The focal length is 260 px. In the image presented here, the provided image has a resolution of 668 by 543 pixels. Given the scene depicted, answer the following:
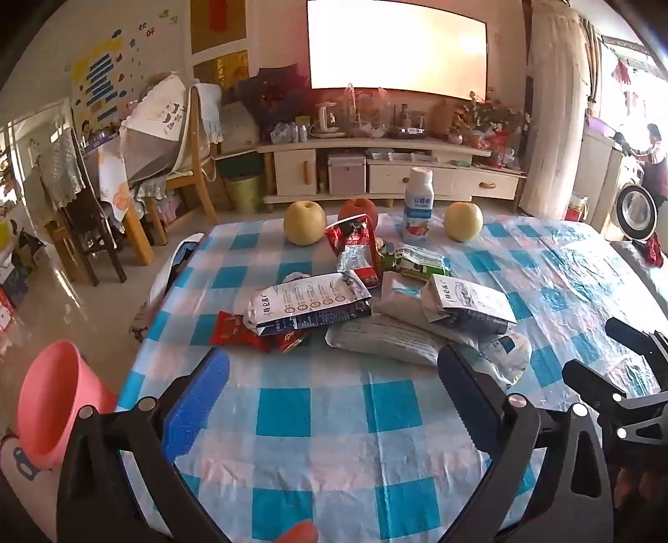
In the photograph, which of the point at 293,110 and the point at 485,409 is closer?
the point at 485,409

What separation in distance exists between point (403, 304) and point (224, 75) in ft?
6.008

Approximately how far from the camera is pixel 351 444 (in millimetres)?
205

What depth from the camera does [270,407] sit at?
236 millimetres

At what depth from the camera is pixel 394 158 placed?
138.9 cm

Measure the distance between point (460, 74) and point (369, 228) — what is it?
1682 mm

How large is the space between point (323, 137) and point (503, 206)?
53.38 inches

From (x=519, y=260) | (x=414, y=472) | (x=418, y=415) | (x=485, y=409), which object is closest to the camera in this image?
(x=485, y=409)

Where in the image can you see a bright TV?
[397,42]

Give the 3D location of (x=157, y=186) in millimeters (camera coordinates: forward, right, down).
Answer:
(1134, -1014, -512)

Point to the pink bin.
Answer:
(54,401)

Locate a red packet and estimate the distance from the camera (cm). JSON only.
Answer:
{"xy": [355, 247], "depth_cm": 37.6}

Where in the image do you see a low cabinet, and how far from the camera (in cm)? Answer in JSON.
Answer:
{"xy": [393, 171], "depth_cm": 139.7}

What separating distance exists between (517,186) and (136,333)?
2206mm

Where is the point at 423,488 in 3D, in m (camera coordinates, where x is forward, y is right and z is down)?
(0.163, 0.079, 0.191)

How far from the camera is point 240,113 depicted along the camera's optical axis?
1.289 meters

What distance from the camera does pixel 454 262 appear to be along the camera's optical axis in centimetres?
41.5

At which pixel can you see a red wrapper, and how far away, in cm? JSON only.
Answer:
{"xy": [246, 332], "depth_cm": 28.6}

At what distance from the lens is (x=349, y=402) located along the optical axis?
241 millimetres

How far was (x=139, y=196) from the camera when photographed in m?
1.118

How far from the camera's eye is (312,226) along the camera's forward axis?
43.6 centimetres

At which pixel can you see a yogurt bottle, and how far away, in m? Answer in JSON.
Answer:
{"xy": [418, 205], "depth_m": 0.416}
